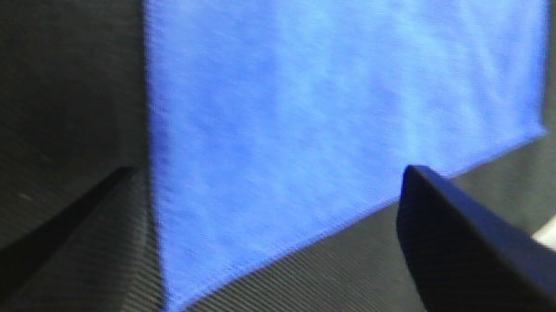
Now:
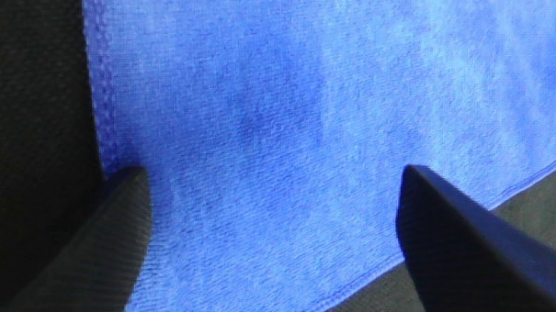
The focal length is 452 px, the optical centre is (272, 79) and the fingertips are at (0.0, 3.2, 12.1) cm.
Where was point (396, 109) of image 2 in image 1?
[378, 71]
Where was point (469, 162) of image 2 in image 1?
[437, 127]
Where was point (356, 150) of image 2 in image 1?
[345, 101]
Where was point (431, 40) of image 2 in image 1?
[405, 17]
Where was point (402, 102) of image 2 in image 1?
[382, 65]
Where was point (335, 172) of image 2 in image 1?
[329, 118]
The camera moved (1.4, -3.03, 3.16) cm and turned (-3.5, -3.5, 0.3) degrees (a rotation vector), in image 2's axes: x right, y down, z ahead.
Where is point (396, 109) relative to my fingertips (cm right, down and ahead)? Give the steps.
In image 1: (378, 71)
Lens distortion: small
Without the rotation = (378, 71) rotated by (3.5, 3.5, -0.3) degrees = (408, 42)
Shift in y = 42 - 109 = -67 px
Pixels from centre = 42 - 79 = -37 px
Depth = (focal length · move down - pixels from centre · move ahead) / shift = (452 · (-3.03) - (-37) · 3.16) / (-67) = (-1369.56 - (-116.92)) / (-67) = -1252.64 / (-67) = 18.7 cm
Right of the camera = (x - centre x) · depth / focal length = (396 - 272) · 18.7 / 452 = 5.1 cm
Down from the camera = (y - centre y) · depth / focal length = (109 - 79) · 18.7 / 452 = 1.2 cm
Offset = (right, down, depth) - fingertips = (5.1, 1.2, 18.7) - (0.0, 3.2, 12.1) = (5.1, -2.0, 6.6) cm
Would the fingertips close on that exact spot? no
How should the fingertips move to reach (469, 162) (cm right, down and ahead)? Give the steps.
In image 1: (437, 127)
Lens distortion: small
Without the rotation = (437, 127) rotated by (3.5, 3.5, -0.3) degrees = (468, 99)
Shift in y = 99 - 162 = -63 px
Pixels from centre = 99 - 79 = 20 px
Depth = (focal length · move down - pixels from centre · move ahead) / shift = (452 · (-3.03) - 20 · 3.16) / (-63) = (-1369.56 - 63.2) / (-63) = -1432.76 / (-63) = 22.7 cm
Right of the camera = (x - centre x) · depth / focal length = (469 - 272) · 22.7 / 452 = 9.9 cm
Down from the camera = (y - centre y) · depth / focal length = (162 - 79) · 22.7 / 452 = 4.2 cm
Offset = (right, down, depth) - fingertips = (9.9, 4.2, 22.7) - (0.0, 3.2, 12.1) = (9.9, 1.0, 10.6) cm
Would the fingertips close on that exact spot? no
